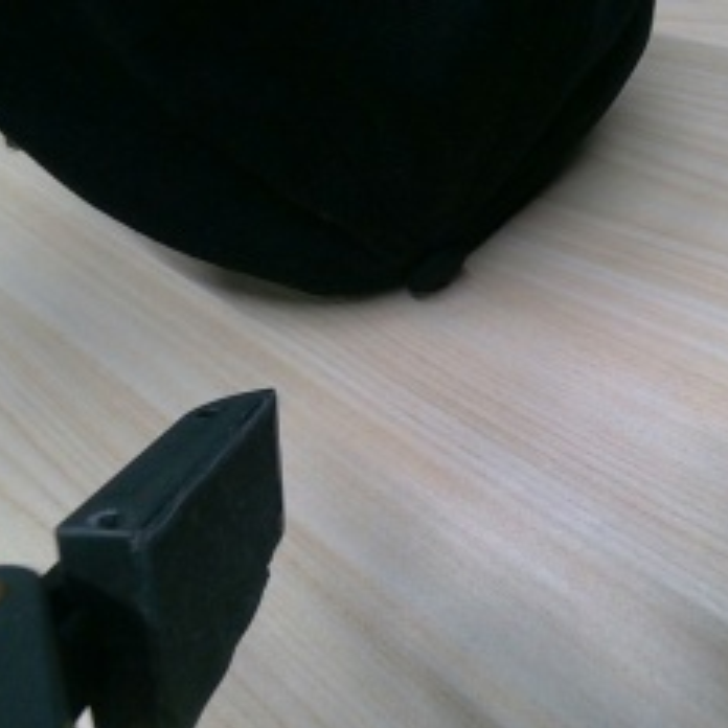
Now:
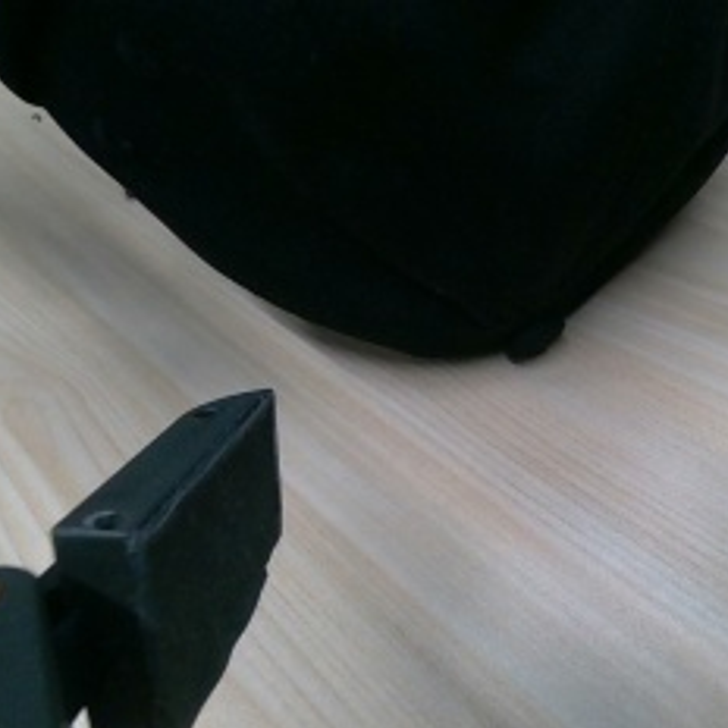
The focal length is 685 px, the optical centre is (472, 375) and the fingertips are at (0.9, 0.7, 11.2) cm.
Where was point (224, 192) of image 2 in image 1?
[88, 116]
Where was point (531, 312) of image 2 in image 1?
[428, 242]
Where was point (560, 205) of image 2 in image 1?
[448, 127]
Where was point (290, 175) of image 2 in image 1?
[157, 93]
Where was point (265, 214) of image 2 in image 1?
[136, 140]
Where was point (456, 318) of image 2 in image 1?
[348, 249]
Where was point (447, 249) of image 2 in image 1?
[333, 174]
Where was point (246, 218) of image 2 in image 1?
[116, 145]
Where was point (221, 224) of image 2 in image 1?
[90, 153]
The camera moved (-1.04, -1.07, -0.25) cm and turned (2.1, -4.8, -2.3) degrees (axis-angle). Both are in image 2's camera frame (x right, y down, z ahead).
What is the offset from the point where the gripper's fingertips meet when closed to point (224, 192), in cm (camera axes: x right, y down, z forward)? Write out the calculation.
Same point in image 1: (88, 116)
Lens distortion: small
With the camera's turn undone = (88, 116) rotated by (-2.1, 4.8, 2.3) degrees = (174, 141)
Parallax in y = 141 − 192 = -51 px
Pixels from centre = 141 − 375 = -234 px
Depth = (focal length × move down − pixels from centre × move ahead) ÷ parallax = (685 × (-1.07) − (-234) × (-0.25)) ÷ (-51) = (-732.95 − 58.5) ÷ (-51) = -791.45 ÷ (-51) = 15.5 cm
Right of the camera = (x − centre x) × depth ÷ focal length = (224 − 472) × 15.5 ÷ 685 = -5.6 cm
Down from the camera = (y − centre y) × depth ÷ focal length = (192 − 375) × 15.5 ÷ 685 = -4.1 cm
From the fingertips = (right, down, depth) − fingertips = (-5.6, -4.1, 15.5) − (0.9, 0.7, 11.2) = (-6.5, -4.8, 4.3) cm
Between the fingers? no
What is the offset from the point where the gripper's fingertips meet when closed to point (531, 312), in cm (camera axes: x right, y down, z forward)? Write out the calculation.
Same point in image 1: (428, 242)
Lens distortion: small
With the camera's turn undone = (428, 242) rotated by (-2.1, 4.8, 2.3) degrees = (490, 268)
Parallax in y = 268 − 312 = -44 px
Pixels from centre = 268 − 375 = -107 px
Depth = (focal length × move down − pixels from centre × move ahead) ÷ parallax = (685 × (-1.07) − (-107) × (-0.25)) ÷ (-44) = (-732.95 − 26.75) ÷ (-44) = -759.7 ÷ (-44) = 17.3 cm
Right of the camera = (x − centre x) × depth ÷ focal length = (531 − 472) × 17.3 ÷ 685 = 1.5 cm
Down from the camera = (y − centre y) × depth ÷ focal length = (312 − 375) × 17.3 ÷ 685 = -1.6 cm
From the fingertips = (right, down, depth) − fingertips = (1.5, -1.6, 17.3) − (0.9, 0.7, 11.2) = (0.6, -2.3, 6.1) cm
Between the fingers? no
